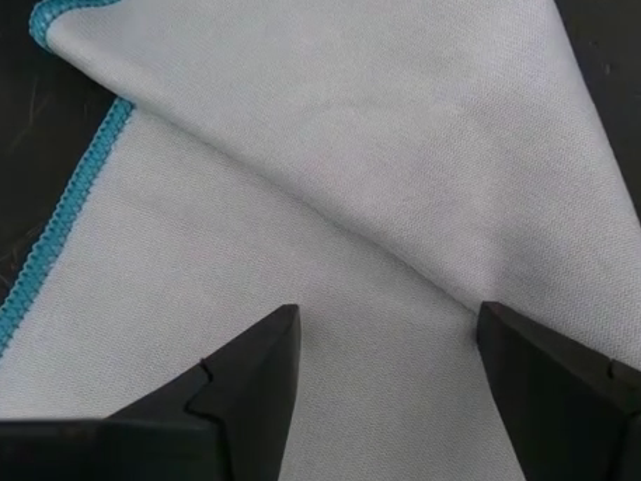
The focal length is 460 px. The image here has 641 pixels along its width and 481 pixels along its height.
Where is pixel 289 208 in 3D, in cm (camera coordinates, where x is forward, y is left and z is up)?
(12.3, 0.8, 0.9)

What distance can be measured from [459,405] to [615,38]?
0.108 m

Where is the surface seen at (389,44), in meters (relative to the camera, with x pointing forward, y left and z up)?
(0.126, -0.019, 0.055)

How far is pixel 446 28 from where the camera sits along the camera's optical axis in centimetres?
12.3

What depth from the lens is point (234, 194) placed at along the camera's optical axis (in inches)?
4.97

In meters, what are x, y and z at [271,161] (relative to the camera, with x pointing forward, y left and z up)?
(0.122, 0.013, 0.021)

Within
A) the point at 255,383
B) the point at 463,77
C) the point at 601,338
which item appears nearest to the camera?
the point at 255,383

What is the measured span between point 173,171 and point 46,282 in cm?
4.5

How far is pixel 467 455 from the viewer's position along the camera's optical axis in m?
0.103

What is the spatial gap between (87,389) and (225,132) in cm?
7.6

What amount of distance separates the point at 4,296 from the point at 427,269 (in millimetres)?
114

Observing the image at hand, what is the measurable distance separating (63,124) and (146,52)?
32mm

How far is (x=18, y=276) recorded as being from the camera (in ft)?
0.426

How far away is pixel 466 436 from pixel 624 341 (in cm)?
4.2

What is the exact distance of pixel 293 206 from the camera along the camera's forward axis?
0.402 ft

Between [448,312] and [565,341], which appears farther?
[448,312]

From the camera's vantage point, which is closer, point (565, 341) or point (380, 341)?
point (565, 341)

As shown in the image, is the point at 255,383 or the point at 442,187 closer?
the point at 255,383

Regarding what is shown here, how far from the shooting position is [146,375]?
0.119 metres

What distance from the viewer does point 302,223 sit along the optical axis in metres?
0.121

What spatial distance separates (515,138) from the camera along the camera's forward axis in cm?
11.3

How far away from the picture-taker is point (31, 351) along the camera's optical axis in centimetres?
12.5

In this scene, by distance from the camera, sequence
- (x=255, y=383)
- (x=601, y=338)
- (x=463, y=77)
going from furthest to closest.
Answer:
(x=463, y=77) > (x=601, y=338) > (x=255, y=383)
